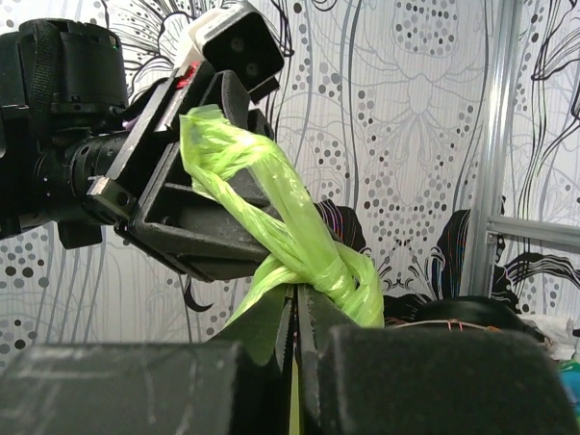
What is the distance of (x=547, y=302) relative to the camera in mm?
669

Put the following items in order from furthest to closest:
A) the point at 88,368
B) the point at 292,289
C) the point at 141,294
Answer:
the point at 141,294
the point at 292,289
the point at 88,368

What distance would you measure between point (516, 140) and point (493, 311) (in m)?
0.35

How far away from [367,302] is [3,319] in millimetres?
669

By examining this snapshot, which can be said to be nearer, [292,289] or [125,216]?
[292,289]

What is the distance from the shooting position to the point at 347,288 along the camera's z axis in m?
0.12

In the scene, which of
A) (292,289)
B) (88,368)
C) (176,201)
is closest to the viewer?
(88,368)

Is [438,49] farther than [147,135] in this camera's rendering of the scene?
Yes

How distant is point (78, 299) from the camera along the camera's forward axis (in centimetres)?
60.4

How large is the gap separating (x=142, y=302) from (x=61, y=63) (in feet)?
1.64

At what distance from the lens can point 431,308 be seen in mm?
719

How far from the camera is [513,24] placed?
29.20 inches

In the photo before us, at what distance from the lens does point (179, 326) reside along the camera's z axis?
2.170 ft

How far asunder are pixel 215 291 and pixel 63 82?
1.656ft

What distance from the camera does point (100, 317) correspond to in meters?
0.62

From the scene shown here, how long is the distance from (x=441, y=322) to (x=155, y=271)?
1.649ft

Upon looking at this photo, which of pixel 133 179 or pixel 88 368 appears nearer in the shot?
pixel 88 368

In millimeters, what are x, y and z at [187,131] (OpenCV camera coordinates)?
(-39, -33, 143)

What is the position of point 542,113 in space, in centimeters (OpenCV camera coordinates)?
(46.9, -19.4, 68.9)

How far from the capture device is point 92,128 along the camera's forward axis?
225mm

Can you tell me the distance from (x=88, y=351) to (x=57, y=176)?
222 mm

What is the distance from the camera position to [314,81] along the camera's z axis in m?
0.67

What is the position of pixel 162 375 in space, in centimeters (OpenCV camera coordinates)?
(-1.1, 1.4, 3.2)
